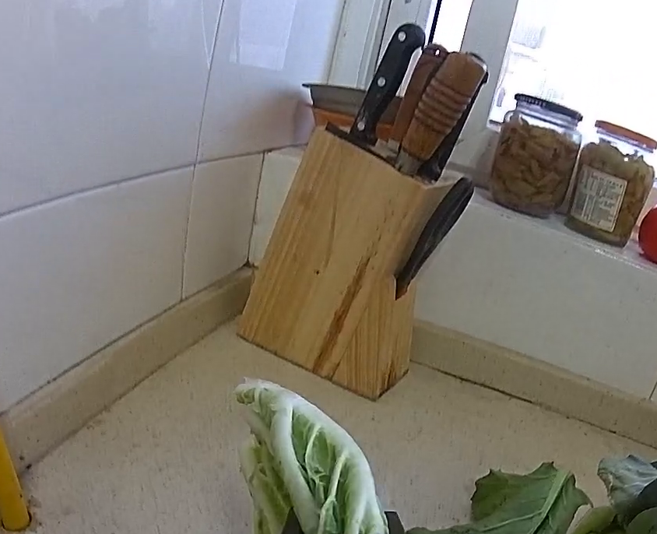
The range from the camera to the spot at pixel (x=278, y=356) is 55 cm.
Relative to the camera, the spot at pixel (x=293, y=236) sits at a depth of 51 cm.
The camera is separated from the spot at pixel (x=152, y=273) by 47 cm.
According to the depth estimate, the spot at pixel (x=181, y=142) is 46 cm from the camera.
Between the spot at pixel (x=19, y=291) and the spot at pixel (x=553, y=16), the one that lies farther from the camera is the spot at pixel (x=553, y=16).
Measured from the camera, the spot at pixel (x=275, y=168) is 61 cm away.
